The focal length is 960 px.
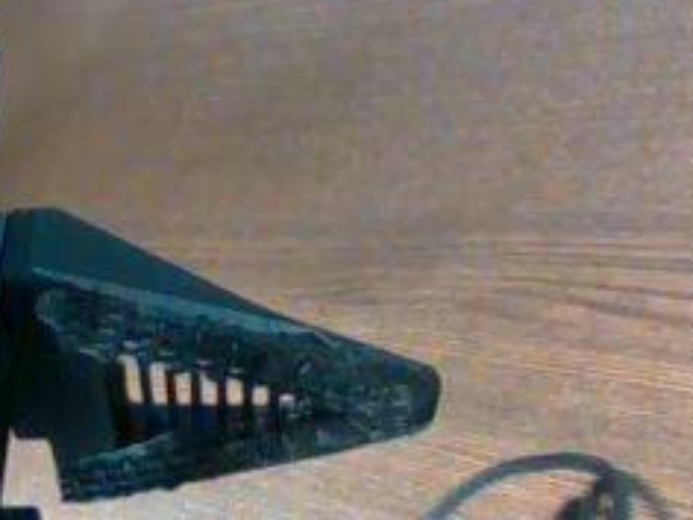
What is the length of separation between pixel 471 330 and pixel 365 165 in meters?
0.119

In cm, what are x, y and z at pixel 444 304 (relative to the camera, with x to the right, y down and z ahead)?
(4.3, 2.1, 46.4)

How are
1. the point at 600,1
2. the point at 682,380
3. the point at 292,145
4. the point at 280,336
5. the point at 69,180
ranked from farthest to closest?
the point at 69,180, the point at 292,145, the point at 600,1, the point at 682,380, the point at 280,336

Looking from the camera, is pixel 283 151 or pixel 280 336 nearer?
pixel 280 336

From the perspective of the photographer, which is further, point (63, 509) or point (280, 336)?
point (63, 509)

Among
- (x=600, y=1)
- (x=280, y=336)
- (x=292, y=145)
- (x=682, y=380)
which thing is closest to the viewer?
(x=280, y=336)

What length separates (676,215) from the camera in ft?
1.417

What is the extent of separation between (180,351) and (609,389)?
0.286m

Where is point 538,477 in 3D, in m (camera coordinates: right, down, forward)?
(0.075, 0.088, 0.406)

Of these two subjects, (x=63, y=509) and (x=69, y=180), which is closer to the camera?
(x=63, y=509)

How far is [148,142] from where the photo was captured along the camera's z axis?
0.626m

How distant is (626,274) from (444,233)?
0.286 ft

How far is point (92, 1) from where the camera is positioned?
734 millimetres

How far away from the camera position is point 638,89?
0.468m

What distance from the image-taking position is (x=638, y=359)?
1.345 ft

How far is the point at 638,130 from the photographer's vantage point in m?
0.458

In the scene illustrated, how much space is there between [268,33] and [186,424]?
47.1 cm

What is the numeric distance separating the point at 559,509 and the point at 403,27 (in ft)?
0.919

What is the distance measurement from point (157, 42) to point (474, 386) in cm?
36.1

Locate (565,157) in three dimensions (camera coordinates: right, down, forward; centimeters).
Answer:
(9.4, -4.5, 46.9)

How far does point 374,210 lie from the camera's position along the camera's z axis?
50.7 centimetres

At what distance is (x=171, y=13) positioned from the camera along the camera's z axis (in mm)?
675

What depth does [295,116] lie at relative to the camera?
0.568m
